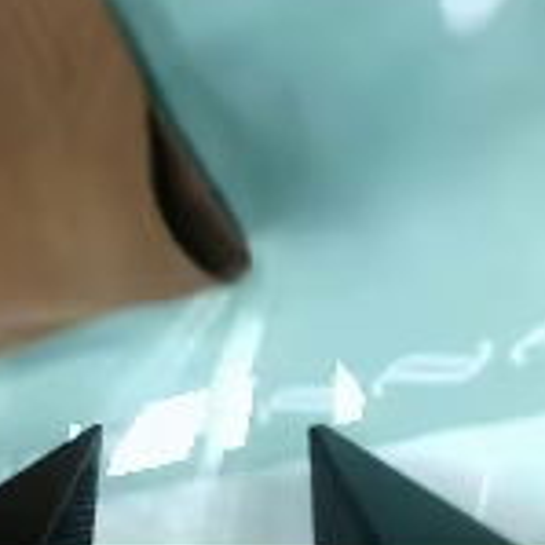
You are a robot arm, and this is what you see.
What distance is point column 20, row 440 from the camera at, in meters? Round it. 0.30 m
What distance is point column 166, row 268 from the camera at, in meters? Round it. 0.22 m
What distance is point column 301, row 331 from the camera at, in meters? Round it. 0.23 m
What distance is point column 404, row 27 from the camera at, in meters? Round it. 0.17 m
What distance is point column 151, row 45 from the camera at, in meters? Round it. 0.19 m
